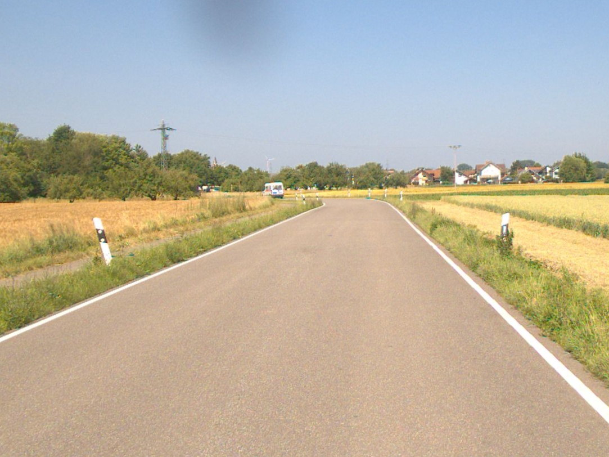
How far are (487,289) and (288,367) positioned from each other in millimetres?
6273

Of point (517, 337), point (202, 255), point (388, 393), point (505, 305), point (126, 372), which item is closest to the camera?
point (388, 393)

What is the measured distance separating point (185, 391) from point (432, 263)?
11070mm

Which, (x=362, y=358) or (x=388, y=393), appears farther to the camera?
(x=362, y=358)

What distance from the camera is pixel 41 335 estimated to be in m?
10.4

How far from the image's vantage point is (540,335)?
9.29 meters

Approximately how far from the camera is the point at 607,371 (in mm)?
7191

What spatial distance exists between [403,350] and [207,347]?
1919mm

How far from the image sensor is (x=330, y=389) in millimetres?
6857

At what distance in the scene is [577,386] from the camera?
6860 mm

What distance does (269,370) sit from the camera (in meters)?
7.59

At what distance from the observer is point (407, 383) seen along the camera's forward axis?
275 inches

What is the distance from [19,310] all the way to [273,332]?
3570 mm

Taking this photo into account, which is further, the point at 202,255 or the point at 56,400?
the point at 202,255

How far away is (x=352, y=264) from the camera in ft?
57.3

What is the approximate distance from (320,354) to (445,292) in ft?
16.8

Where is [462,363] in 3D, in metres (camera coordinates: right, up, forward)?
(1.35, -1.11, 7.77)

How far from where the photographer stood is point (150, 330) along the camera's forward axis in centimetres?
1031

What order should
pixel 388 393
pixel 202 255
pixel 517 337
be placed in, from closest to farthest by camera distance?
pixel 388 393 < pixel 517 337 < pixel 202 255

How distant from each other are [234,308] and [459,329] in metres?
3.21

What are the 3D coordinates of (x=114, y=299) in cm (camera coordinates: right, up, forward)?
(-275, -97, 1368)

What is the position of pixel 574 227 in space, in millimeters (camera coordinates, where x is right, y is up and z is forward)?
(11101, 32, 36604)

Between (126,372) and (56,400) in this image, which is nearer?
(56,400)
